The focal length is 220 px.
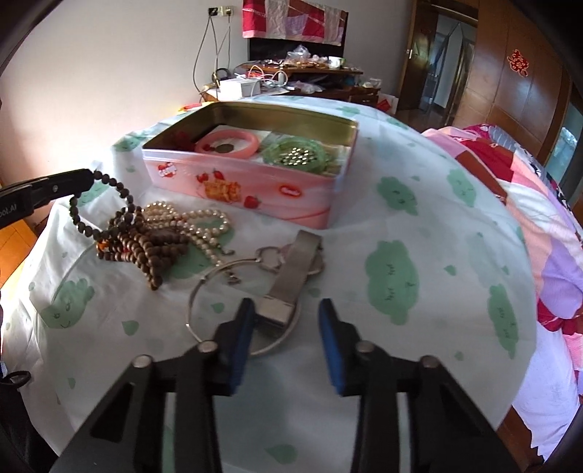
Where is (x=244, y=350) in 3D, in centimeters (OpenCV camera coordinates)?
(-1.6, 4.2, 8.4)

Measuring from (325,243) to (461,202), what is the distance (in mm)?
190

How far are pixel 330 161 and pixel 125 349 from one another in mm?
256

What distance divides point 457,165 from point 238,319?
0.355 m

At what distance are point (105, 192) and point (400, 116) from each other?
3.206 metres

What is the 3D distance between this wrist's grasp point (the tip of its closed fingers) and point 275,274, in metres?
0.028

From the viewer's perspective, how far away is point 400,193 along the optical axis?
0.206 meters

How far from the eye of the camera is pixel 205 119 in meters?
0.251

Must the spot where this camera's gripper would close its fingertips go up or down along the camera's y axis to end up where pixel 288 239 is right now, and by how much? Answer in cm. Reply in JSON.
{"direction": "up", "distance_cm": 4.3}

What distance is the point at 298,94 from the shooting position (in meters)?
1.166

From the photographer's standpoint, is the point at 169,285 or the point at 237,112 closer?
the point at 169,285

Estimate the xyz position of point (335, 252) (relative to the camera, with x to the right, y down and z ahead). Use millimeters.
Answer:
(37, 3, 160)

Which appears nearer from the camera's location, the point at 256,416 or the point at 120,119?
the point at 256,416

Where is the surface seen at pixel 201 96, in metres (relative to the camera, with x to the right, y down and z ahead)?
(-0.567, -1.034, 1.185)

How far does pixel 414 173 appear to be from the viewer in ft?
0.770

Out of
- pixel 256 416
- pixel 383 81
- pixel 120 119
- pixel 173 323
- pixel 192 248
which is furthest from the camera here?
pixel 383 81

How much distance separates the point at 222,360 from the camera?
70mm

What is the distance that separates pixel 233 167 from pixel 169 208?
0.073 m

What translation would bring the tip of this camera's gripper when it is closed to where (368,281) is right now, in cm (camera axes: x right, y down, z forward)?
(5.6, -1.4, 1.5)

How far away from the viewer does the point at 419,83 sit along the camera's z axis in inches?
89.05

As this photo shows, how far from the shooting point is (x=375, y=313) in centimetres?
12.9

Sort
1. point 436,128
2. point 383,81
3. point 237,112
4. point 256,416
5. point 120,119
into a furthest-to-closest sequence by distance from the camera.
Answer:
point 436,128 → point 383,81 → point 120,119 → point 237,112 → point 256,416

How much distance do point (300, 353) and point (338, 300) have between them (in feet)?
0.136

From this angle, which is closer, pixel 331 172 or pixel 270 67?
pixel 331 172

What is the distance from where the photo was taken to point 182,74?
99.0cm

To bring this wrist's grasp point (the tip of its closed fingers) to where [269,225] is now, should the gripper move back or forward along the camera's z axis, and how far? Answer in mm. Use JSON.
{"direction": "forward", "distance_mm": 45}

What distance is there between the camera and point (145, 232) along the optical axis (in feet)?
0.501
